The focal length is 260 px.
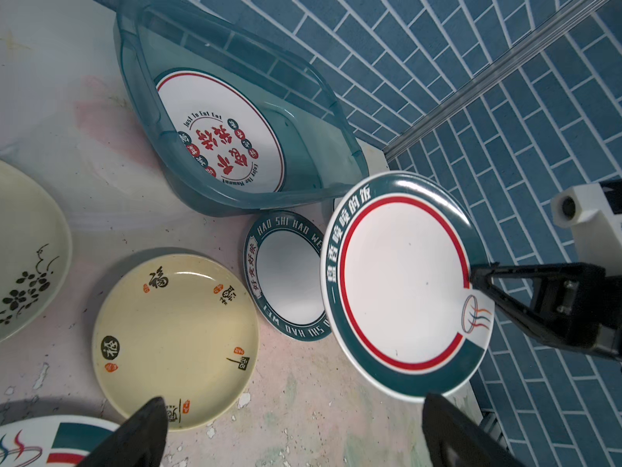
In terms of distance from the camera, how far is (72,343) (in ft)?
0.628

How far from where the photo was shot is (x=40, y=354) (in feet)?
0.578

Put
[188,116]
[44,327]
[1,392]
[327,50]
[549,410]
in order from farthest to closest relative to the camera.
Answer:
1. [549,410]
2. [327,50]
3. [188,116]
4. [44,327]
5. [1,392]

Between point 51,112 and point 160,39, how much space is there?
0.677 feet

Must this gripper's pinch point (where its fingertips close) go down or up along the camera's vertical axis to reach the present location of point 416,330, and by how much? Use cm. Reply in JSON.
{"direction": "down", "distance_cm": 2.2}

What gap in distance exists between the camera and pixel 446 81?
0.708m

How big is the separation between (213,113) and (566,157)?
730 mm

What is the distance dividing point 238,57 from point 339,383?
1.679 feet

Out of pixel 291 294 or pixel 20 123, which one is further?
pixel 291 294

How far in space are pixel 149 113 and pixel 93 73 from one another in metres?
0.137

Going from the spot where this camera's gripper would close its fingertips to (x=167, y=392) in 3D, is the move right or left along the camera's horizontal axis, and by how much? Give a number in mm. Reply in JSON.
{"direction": "left", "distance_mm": 123}

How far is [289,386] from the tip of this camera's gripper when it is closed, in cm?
24.6

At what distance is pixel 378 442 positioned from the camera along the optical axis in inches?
14.48

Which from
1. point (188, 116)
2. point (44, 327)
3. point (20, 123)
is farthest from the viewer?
point (188, 116)

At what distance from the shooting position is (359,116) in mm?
727

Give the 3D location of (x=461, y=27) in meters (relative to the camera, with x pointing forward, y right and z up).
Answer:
(0.580, 0.304, 0.390)

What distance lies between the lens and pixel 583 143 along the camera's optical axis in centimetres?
59.5

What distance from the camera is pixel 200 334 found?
25.8cm

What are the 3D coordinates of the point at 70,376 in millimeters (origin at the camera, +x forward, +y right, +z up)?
(183, -185, -103)

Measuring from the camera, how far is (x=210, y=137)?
1.173 feet

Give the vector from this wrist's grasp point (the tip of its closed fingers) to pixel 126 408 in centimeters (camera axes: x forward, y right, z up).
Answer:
(9.9, -14.2, -7.3)

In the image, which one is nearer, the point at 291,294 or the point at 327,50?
the point at 291,294

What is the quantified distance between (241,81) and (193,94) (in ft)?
0.490

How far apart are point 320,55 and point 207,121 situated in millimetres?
295

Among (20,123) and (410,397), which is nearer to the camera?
(410,397)

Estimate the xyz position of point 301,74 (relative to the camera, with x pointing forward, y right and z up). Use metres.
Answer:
(0.503, -0.021, 0.274)

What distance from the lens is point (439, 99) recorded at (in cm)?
76.6
